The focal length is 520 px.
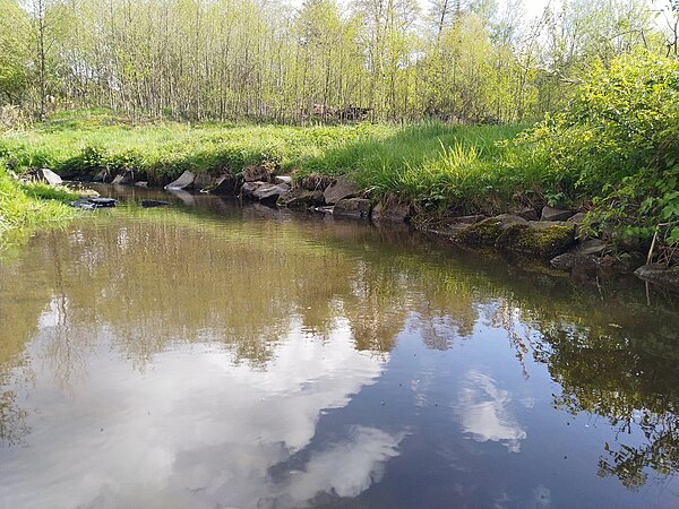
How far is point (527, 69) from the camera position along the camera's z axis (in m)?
14.2

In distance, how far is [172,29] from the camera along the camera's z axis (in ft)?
86.7

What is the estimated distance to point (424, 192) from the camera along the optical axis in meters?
7.35

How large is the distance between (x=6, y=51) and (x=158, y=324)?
3440cm

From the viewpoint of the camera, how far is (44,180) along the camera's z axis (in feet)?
33.9

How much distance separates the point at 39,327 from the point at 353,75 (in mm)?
21056

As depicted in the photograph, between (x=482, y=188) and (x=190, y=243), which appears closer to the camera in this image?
(x=190, y=243)

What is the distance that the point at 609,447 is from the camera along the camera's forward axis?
1.74 meters

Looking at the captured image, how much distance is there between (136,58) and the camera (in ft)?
84.4

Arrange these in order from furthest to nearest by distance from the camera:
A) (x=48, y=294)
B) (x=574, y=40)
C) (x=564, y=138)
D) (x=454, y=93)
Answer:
(x=454, y=93), (x=574, y=40), (x=564, y=138), (x=48, y=294)

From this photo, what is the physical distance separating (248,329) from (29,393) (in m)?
1.06

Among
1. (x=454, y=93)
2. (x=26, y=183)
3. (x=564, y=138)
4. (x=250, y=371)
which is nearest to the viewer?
(x=250, y=371)

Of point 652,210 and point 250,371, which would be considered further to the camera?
point 652,210

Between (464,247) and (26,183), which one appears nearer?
(464,247)

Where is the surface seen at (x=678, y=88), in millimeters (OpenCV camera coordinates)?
(2644, -1293, 4066)

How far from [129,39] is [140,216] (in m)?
22.6

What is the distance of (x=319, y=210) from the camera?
29.5ft

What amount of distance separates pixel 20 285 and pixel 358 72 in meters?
20.1

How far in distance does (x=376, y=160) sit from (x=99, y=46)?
26.9 m

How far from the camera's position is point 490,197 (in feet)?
21.8

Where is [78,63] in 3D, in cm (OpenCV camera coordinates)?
(-1611, -1177, 3219)

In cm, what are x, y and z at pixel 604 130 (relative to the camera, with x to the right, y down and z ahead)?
(232, -109, 457)

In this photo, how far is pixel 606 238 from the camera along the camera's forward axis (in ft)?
16.1
